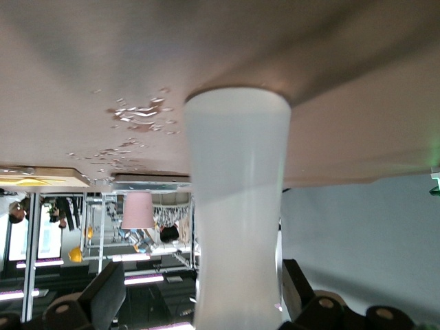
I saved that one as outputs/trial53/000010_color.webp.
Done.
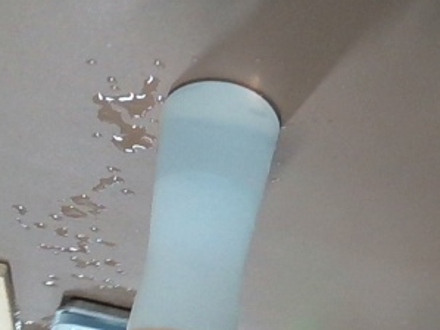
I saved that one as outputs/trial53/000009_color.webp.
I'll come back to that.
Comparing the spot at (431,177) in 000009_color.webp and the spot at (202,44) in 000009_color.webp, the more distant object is the spot at (431,177) in 000009_color.webp.
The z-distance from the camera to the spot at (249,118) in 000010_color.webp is 15.0 cm.
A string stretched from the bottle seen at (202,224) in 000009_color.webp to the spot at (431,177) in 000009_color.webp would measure 17.5 cm.
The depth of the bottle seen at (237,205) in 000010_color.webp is 15.0 cm.
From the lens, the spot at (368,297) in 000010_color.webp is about 146.6 cm away.
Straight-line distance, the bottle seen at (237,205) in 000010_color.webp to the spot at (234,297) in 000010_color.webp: 5.1 cm.
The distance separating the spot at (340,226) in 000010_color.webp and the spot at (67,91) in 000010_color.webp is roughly 180.2 cm.
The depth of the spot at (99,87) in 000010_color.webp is 14.6 cm.
